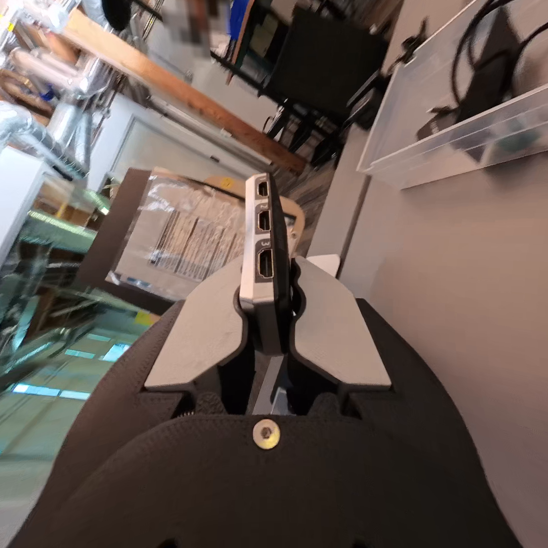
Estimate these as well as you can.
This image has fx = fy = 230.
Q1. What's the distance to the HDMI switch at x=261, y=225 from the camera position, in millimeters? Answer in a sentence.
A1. Relative to the camera, the HDMI switch at x=261, y=225 sits at a depth of 103mm.

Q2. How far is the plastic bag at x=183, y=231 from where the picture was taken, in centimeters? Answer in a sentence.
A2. The plastic bag at x=183, y=231 has a depth from the camera of 47cm.

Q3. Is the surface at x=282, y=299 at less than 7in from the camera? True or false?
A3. True

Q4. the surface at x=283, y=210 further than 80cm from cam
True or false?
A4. False

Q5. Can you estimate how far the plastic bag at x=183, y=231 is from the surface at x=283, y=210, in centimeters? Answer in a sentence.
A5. As the crow flies, the surface at x=283, y=210 to the plastic bag at x=183, y=231 is 21cm.

